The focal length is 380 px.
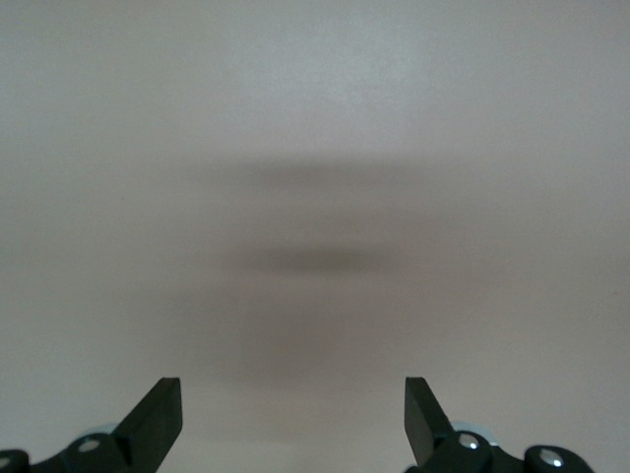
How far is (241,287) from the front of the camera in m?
0.473

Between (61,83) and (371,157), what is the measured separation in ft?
1.128

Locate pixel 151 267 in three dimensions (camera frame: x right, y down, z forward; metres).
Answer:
(-0.206, 0.033, 0.469)

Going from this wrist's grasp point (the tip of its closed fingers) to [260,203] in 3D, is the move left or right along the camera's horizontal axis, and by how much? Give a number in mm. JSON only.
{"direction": "left", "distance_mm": 56}

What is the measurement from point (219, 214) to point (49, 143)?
20.3 cm

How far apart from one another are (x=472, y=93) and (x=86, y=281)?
1.651ft

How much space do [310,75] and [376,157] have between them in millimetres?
111

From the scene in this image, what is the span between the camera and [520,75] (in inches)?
15.27

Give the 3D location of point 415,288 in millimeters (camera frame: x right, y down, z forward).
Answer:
(119, 58, 464)

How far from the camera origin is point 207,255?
1.517ft

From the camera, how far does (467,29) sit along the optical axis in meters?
0.381

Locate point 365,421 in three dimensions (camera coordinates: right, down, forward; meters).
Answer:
(0.064, 0.244, 0.514)

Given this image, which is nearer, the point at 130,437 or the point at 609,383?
the point at 130,437

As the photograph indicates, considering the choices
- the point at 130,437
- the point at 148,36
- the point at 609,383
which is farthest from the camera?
the point at 609,383

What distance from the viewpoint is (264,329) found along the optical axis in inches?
19.24

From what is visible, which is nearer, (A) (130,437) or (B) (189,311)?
(A) (130,437)

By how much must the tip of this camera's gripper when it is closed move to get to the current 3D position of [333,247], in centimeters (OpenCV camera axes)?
(2.8, -5.4, 29.0)

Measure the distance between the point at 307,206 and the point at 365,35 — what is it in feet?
0.615

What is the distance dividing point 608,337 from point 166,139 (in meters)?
0.576

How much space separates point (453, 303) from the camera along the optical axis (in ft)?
1.533

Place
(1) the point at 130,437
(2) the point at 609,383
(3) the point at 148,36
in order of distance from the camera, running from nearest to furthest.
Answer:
(1) the point at 130,437 → (3) the point at 148,36 → (2) the point at 609,383

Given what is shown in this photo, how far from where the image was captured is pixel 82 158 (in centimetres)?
42.9

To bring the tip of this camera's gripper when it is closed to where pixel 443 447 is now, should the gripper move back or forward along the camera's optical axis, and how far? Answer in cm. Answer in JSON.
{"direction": "back", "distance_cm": 6.2}

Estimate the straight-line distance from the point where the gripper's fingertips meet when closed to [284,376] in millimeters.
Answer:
364

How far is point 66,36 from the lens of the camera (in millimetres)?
396

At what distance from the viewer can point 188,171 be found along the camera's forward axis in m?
0.430

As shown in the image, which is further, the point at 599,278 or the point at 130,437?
the point at 599,278
